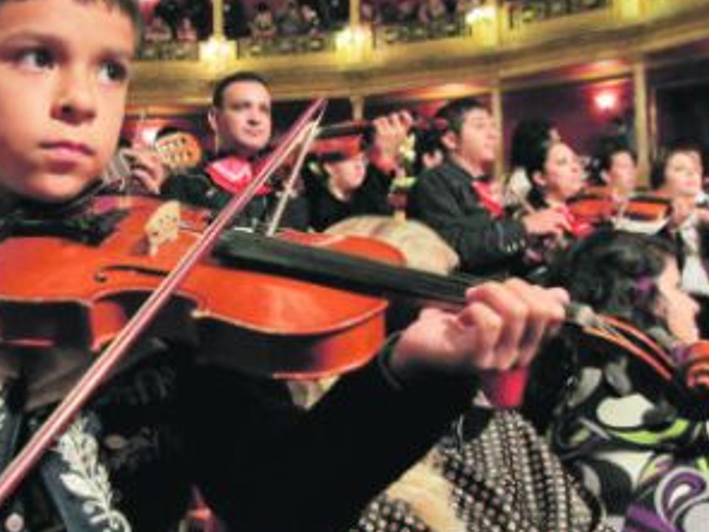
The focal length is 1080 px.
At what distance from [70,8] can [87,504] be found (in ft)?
1.45

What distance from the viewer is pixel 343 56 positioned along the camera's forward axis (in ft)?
54.7

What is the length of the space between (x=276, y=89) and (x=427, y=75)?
92.1 inches

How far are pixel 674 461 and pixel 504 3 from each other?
15.2 metres

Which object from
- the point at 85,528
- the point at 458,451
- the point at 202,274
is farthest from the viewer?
the point at 458,451

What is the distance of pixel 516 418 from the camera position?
1616mm

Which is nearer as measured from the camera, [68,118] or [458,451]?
[68,118]

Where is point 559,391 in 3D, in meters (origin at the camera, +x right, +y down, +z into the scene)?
(0.36, 0.22, 1.97)

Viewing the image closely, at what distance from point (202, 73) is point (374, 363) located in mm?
16007

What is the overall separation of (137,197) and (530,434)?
0.71 meters

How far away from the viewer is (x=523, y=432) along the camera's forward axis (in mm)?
1598

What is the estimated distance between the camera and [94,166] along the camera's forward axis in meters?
0.97

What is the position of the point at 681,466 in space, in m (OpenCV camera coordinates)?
(0.54, 0.33, 1.87)

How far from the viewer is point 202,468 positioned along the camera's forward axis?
1.01m

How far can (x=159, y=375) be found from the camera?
1.01 meters

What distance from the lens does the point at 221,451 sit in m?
1.01

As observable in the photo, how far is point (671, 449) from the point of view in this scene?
1.87m

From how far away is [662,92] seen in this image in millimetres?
16098

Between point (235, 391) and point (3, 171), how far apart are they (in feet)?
0.98

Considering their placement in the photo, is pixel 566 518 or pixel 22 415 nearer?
pixel 22 415

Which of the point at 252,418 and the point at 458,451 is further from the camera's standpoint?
the point at 458,451

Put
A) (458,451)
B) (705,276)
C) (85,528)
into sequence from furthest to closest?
1. (705,276)
2. (458,451)
3. (85,528)

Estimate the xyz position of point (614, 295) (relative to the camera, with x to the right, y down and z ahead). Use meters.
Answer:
(0.48, 0.06, 2.09)
